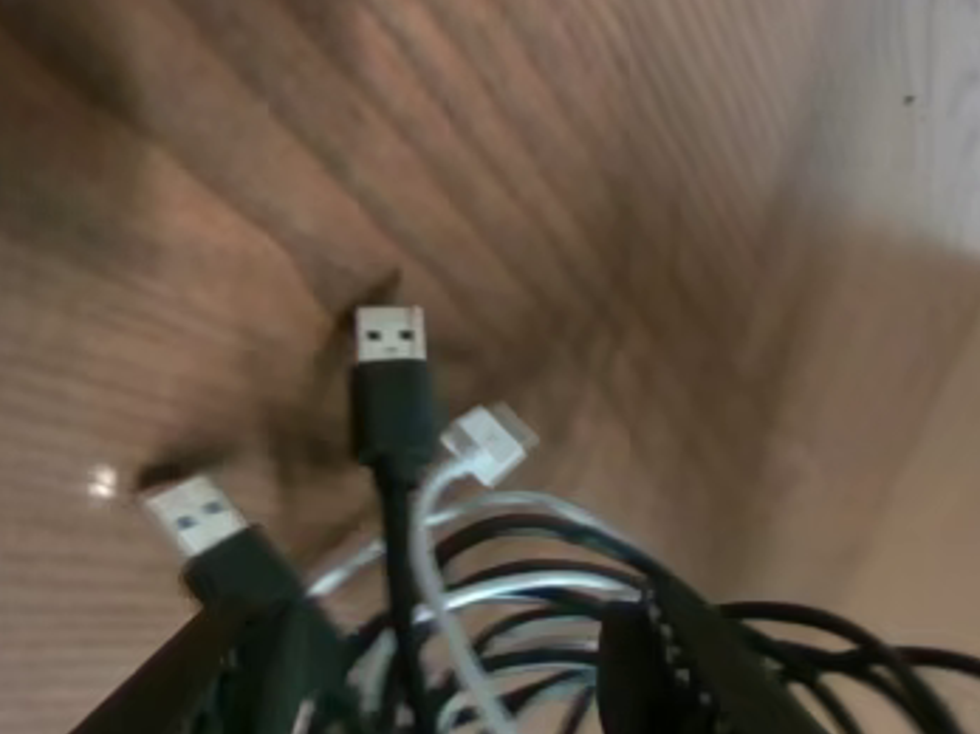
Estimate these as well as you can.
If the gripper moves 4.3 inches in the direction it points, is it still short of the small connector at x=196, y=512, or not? No
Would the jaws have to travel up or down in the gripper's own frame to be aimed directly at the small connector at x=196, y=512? Down
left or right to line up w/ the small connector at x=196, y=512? left
